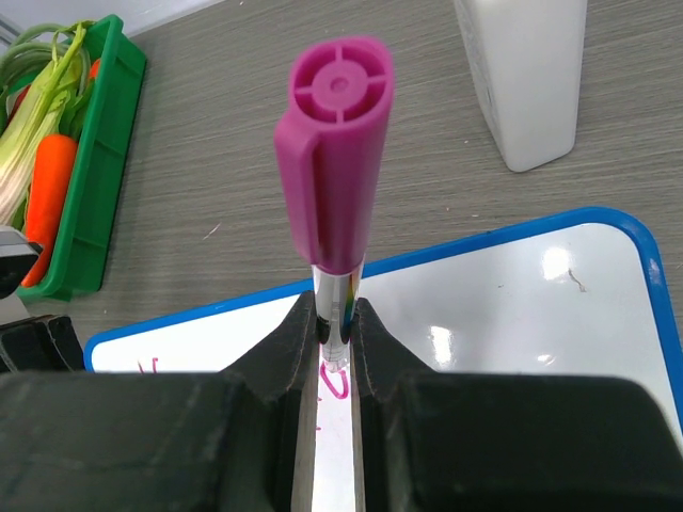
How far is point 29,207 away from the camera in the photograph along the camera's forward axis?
1.420 feet

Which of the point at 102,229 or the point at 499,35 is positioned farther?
the point at 102,229

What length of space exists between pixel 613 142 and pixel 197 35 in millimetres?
501

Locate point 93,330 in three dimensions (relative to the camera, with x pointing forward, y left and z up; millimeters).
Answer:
(453, 273, -82)

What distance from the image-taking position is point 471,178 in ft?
1.043

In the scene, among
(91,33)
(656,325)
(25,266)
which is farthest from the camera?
(91,33)

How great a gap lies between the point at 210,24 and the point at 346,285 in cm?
56.7

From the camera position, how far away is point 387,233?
0.335 meters

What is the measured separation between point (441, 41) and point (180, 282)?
0.336 metres

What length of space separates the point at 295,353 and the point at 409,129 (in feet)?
0.990

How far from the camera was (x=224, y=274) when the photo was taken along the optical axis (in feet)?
1.299

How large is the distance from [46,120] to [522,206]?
53.8cm

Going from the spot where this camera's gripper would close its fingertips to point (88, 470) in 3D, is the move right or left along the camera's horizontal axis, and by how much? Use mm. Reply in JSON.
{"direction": "left", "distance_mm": 16}

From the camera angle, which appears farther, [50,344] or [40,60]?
[40,60]

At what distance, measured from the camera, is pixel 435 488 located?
0.032m

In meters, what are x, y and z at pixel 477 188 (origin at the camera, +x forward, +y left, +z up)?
(0.313, -0.101, 0.051)

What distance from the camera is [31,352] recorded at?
259mm

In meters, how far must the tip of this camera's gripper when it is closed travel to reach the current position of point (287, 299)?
0.050

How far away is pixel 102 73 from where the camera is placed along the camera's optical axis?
0.494 meters

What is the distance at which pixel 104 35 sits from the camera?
541 mm

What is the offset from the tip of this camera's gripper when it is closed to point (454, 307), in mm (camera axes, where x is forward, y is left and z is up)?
(22, -48, -3)

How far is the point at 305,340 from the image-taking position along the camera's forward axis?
0.099 metres

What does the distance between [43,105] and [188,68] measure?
176 millimetres

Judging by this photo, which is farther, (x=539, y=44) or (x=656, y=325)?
(x=539, y=44)

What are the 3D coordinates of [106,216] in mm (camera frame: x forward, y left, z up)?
(483, 276, 46)

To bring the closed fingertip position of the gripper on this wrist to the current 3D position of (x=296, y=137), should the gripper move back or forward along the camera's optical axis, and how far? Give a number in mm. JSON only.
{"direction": "back", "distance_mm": 98}

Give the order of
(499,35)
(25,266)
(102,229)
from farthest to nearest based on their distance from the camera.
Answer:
1. (102,229)
2. (25,266)
3. (499,35)
